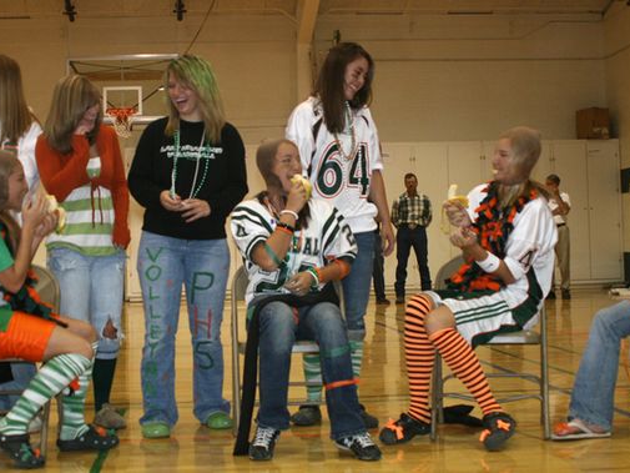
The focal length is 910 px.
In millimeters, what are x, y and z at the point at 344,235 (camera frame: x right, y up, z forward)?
(118, 5, 3571)

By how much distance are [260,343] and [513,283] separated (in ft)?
3.30

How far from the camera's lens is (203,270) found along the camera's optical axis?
3.74 m

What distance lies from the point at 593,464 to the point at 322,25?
11394 millimetres

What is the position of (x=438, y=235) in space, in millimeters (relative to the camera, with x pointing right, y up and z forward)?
(1832, 19, 13456)

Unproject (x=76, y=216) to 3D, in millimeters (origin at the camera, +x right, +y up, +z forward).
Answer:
(-966, 81, 3702)

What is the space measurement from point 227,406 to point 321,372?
1.82ft

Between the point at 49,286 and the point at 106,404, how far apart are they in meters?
0.61

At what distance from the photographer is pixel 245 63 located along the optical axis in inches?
531

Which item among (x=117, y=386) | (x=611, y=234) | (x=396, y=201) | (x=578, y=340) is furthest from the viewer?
(x=611, y=234)

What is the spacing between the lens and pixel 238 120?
13.5 meters

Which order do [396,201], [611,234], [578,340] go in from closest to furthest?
[578,340], [396,201], [611,234]

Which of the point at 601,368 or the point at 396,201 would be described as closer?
the point at 601,368

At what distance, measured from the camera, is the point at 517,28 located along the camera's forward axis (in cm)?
1404

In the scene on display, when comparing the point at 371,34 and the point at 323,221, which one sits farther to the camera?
the point at 371,34

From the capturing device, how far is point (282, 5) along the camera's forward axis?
13.4m

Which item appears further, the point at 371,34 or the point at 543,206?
the point at 371,34

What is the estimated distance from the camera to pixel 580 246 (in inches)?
546

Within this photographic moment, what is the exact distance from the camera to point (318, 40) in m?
13.7

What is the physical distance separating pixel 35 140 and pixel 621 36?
11.7 m

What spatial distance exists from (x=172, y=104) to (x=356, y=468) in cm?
169

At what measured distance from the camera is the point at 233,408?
3.62m

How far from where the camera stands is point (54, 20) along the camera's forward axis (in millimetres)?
13291
